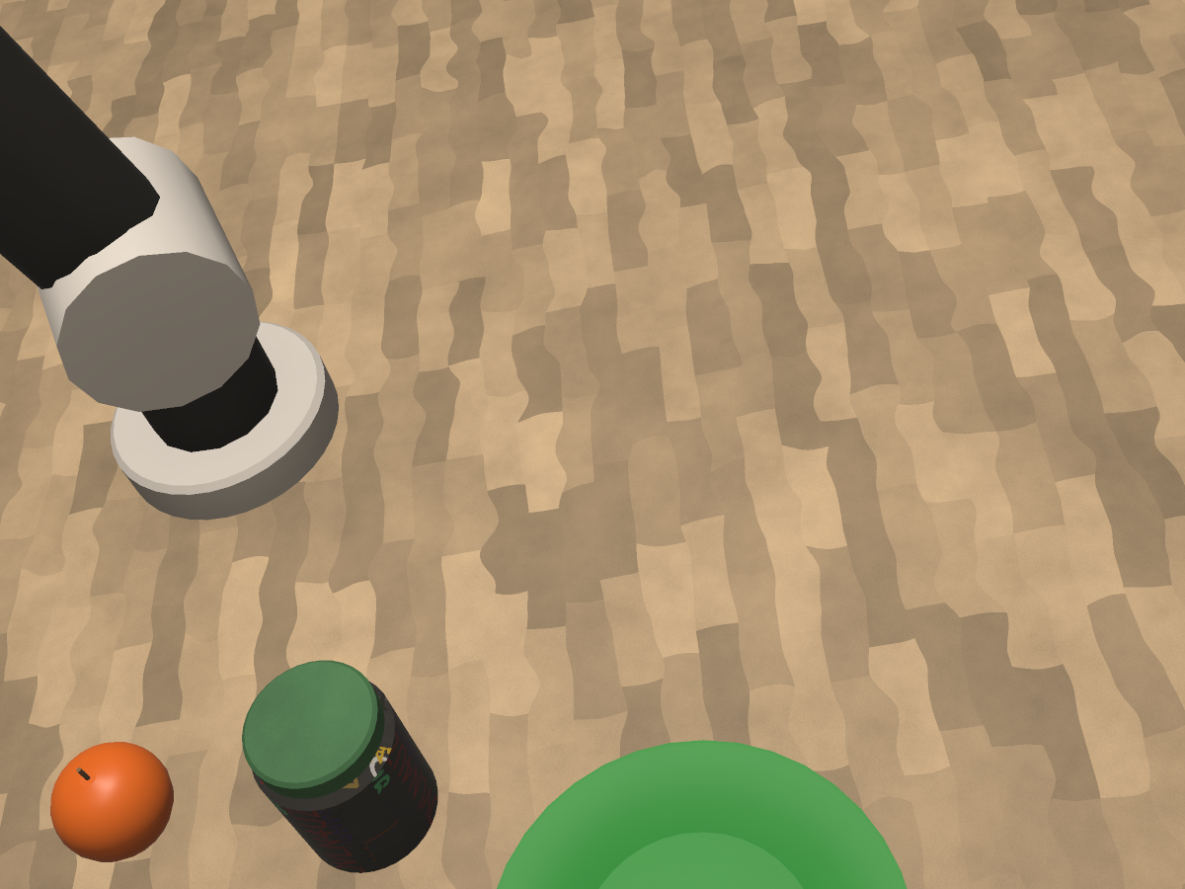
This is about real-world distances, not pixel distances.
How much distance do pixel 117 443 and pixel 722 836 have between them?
460 mm

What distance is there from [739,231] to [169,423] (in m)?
0.394

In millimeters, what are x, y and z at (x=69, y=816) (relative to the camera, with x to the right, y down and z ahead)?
(-265, 188, 707)

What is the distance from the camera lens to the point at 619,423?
86.7cm

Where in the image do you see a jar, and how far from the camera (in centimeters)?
(340,766), 63.8 centimeters

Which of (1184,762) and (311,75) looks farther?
(311,75)

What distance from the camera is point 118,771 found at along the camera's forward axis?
0.715 meters

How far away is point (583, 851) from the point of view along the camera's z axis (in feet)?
2.258

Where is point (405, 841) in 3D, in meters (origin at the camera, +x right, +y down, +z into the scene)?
(-0.094, 0.199, 0.701)

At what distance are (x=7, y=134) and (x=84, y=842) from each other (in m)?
0.354

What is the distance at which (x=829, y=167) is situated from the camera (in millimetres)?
974

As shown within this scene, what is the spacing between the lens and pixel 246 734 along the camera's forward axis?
65.7cm

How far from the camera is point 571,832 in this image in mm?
693

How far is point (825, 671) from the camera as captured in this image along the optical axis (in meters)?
0.736

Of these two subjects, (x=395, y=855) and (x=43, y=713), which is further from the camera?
(x=43, y=713)

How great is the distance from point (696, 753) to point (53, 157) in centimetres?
43.9

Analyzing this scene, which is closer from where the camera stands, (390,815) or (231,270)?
(390,815)

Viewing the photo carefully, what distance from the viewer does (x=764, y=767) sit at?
27.26 inches
